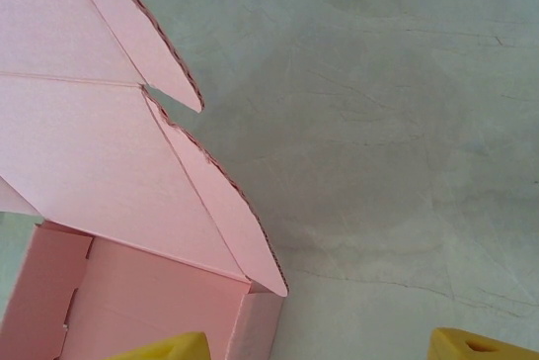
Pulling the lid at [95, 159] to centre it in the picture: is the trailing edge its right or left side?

Left.

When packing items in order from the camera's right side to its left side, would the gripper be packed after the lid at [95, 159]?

No.

